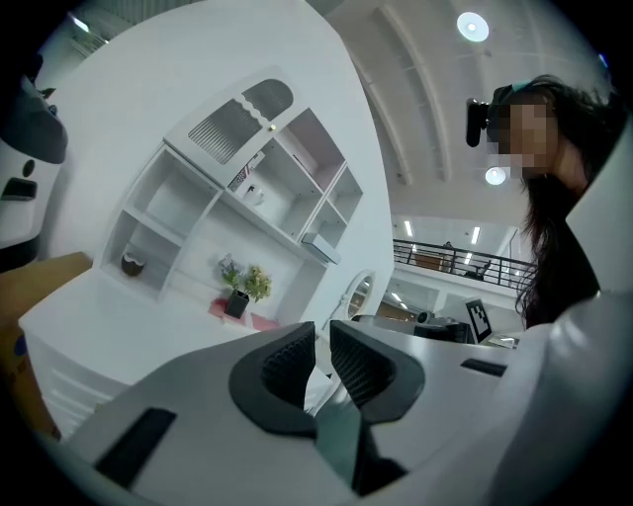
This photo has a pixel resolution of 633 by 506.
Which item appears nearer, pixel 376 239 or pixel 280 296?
pixel 280 296

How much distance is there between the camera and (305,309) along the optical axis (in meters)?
0.879

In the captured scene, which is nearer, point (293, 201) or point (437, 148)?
point (293, 201)

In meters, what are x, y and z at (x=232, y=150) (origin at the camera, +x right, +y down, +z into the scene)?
(-0.334, -0.392, 0.473)

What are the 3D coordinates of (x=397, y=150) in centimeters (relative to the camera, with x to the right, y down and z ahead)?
(260.4, -331.5, 406.7)

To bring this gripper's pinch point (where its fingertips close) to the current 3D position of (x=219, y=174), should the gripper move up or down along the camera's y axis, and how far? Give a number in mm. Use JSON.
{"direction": "up", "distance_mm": 334}

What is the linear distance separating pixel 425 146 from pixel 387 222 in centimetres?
412.7

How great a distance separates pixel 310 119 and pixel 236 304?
44.20 inches

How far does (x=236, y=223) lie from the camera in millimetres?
757

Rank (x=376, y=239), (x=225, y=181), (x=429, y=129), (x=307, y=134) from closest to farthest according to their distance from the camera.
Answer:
(x=225, y=181)
(x=307, y=134)
(x=376, y=239)
(x=429, y=129)

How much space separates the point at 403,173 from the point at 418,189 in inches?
37.41

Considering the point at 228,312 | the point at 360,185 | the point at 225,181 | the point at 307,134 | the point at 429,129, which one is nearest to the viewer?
the point at 225,181

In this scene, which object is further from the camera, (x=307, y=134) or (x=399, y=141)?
(x=399, y=141)

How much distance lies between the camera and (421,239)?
574.7 cm

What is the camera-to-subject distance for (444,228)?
4.962 m

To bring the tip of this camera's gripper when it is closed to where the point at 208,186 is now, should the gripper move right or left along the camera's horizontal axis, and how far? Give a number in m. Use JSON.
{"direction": "left", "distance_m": 0.441}

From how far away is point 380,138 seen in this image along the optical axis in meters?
4.054

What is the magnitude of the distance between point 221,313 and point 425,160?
6.328 meters

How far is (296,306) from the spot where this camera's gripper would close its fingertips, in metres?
0.891

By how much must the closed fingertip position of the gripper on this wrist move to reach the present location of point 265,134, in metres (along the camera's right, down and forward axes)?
(-0.235, -0.552, 0.418)

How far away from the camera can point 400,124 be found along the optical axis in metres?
3.413

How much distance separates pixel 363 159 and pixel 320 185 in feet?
3.022

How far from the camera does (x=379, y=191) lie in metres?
1.754

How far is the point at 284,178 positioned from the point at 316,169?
0.335 metres

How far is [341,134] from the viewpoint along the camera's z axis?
116.8 cm

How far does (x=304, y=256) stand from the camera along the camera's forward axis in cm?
97.6

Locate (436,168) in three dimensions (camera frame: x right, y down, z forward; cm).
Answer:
(408.5, -284.3, 397.4)
